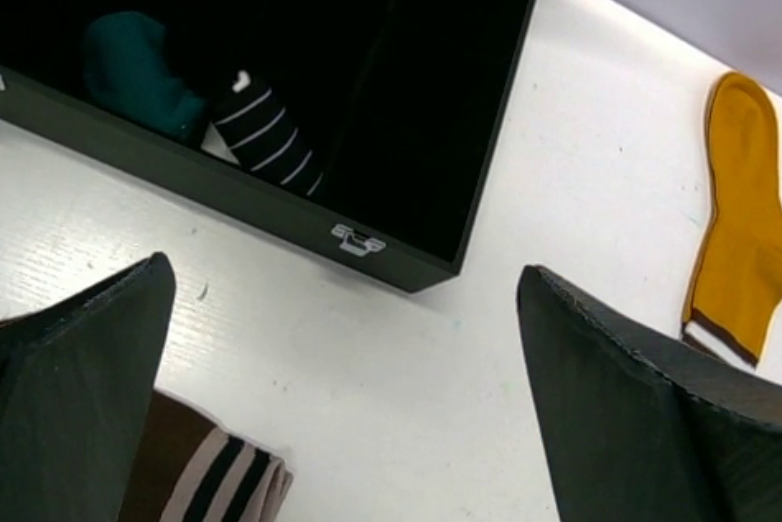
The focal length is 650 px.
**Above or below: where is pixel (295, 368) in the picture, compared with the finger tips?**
below

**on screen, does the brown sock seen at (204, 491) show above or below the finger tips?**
below

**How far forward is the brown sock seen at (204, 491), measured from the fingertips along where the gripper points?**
2.2 centimeters

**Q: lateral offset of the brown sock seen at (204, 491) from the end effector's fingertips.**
left 8.8 centimeters

